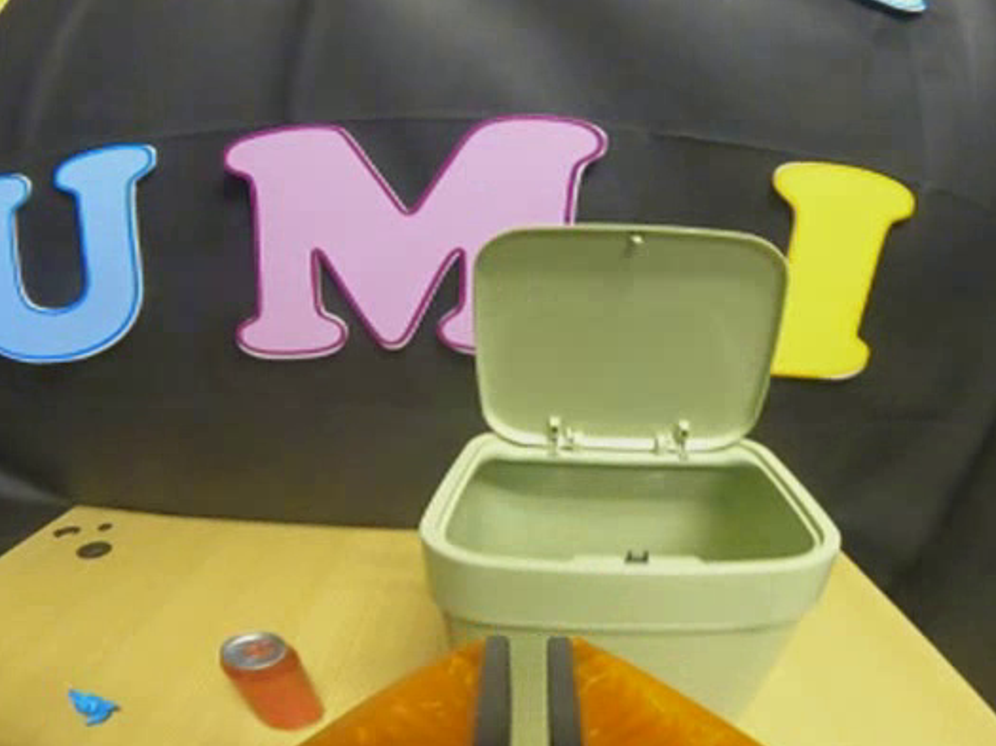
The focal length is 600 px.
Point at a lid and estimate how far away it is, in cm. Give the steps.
Location: (625, 306)
Edges: (477, 336), (776, 336)
Apparent size = 776 − 477 = 299 px
True size ≈ 22.3 cm
Distance from the camera = focal length × true size ÷ apparent size = 600 × 22.3 ÷ 299 = 44.7 cm
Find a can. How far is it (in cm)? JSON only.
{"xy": [262, 661], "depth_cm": 40.2}
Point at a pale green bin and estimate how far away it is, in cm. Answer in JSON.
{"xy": [625, 528], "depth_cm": 49.8}
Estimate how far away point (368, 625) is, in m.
0.621
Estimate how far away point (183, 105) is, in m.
0.454
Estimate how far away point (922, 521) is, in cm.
76.1
